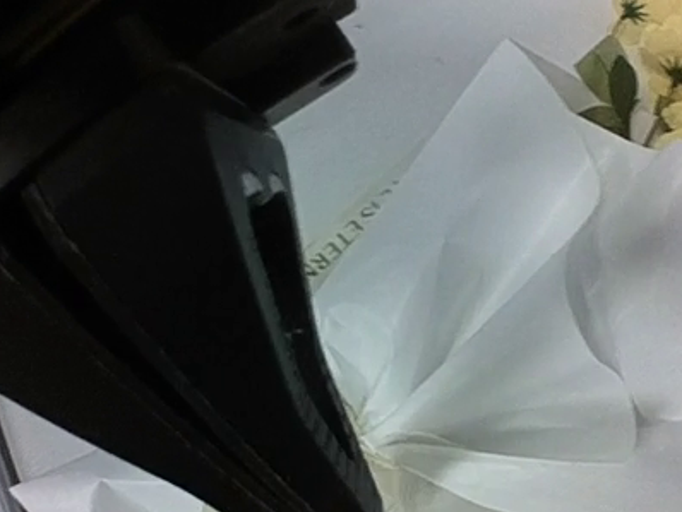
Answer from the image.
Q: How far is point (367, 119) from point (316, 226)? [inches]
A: 3.0
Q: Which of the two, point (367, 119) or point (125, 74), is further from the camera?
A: point (367, 119)
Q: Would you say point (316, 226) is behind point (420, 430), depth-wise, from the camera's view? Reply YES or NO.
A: YES
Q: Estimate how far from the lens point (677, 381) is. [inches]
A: 7.2
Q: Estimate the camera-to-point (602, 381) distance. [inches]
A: 7.4
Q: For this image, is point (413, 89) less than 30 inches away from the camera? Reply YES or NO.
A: YES
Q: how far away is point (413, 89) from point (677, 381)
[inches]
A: 9.3
